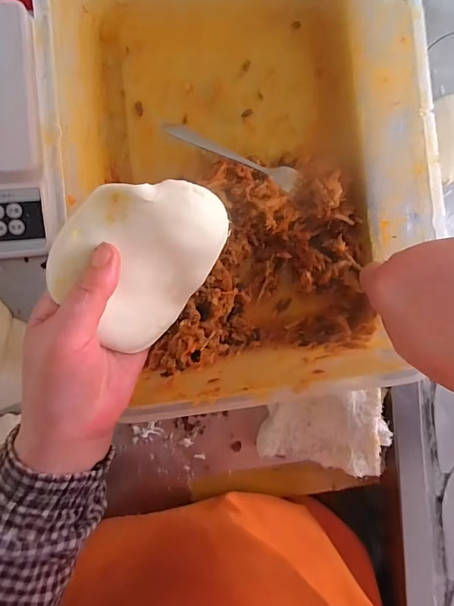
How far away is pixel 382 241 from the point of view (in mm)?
348

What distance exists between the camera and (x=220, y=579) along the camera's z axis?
279 mm

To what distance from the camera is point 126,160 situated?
0.38 metres

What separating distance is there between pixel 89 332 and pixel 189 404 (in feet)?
0.30

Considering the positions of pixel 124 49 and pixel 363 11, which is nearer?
pixel 363 11

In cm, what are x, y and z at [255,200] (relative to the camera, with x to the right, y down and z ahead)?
(2.5, -9.4, 34.8)

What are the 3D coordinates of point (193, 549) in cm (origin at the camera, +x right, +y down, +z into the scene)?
(-2.3, 17.0, 30.9)

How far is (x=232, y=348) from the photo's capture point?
374 mm

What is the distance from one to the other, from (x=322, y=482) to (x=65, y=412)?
301 mm

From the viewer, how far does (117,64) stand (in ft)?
1.21

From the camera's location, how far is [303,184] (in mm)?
374

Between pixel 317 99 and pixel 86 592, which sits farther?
pixel 317 99

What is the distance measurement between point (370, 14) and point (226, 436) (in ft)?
1.33

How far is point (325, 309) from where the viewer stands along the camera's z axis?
1.334 ft

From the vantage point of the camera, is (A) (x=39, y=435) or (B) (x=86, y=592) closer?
(A) (x=39, y=435)

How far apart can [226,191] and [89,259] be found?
17.0cm

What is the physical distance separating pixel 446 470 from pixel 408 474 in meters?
0.04

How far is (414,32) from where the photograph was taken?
0.897 ft

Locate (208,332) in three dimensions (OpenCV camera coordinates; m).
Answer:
(-0.015, 0.021, 0.354)

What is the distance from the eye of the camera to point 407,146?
29.4 centimetres

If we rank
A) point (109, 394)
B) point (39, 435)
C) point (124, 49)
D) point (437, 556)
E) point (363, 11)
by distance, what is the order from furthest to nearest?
1. point (437, 556)
2. point (124, 49)
3. point (363, 11)
4. point (109, 394)
5. point (39, 435)

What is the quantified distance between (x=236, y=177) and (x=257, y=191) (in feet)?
0.08

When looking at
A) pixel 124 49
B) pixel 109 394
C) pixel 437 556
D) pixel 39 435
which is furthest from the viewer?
pixel 437 556
